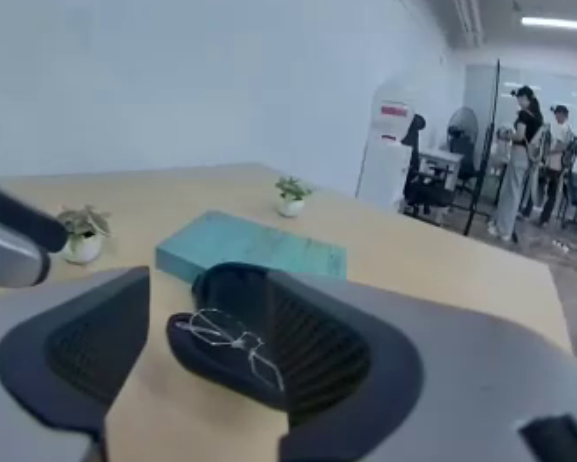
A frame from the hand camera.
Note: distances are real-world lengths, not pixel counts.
(1) How distant is the point at 396,39 from the point at 435,187? Roughly is fine. Tell me briefly.
Solution: Looks like 5 ft.
(2) The point at 347,0 or the point at 78,157: which one is nearer the camera? Tell me briefly.
Solution: The point at 78,157 is the nearer one.
(3) What's the camera depth reading for the point at 435,187? Roughly is fine. Tell me briefly.
Solution: It's about 9 ft away.
(4) Which one's further back, the point at 102,181 or the point at 428,16? Tell me briefly.
Solution: Farther: the point at 428,16
(5) Say which is more distant from the camera: the point at 157,118 or the point at 396,39. Tell me briefly.
Solution: The point at 396,39, I'd say.
(6) Distance from the point at 347,0 to the point at 102,181? Roughly is fine. Tell me briefly.
Solution: Close to 6 ft.
